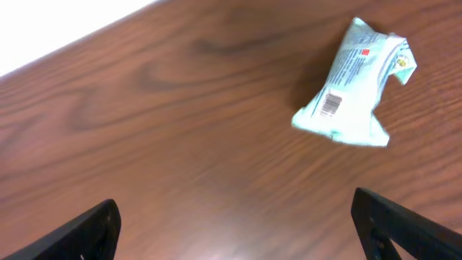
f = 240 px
Please say distance from gripper finger tip until the teal packet at (374, 56). Answer in centimetres. Round it. Digits only.
Answer: 19
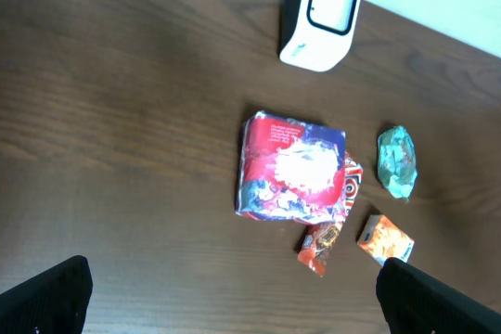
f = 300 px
Please say distance from gripper finger tip until the red snack packet at (324, 232). Answer in centimetres. Round it. Digits only.
Answer: 32
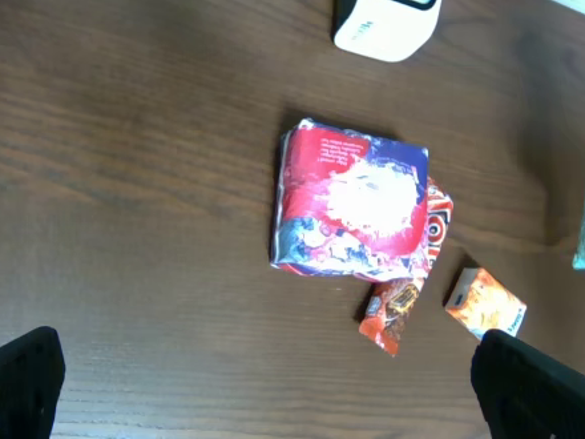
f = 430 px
Please say distance from gripper finger tip until the red snack packet at (396, 293). Answer in centimetres. Round it. Digits only.
Answer: 32
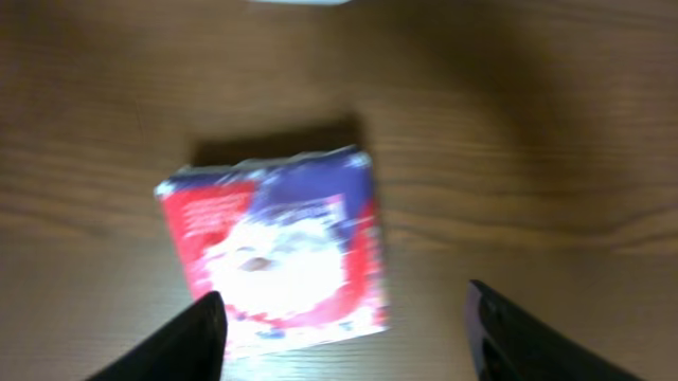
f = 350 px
Please say distance from gripper finger tip until the packet at (273, 228). Answer in centimetres. Round it. Digits only.
Answer: 12
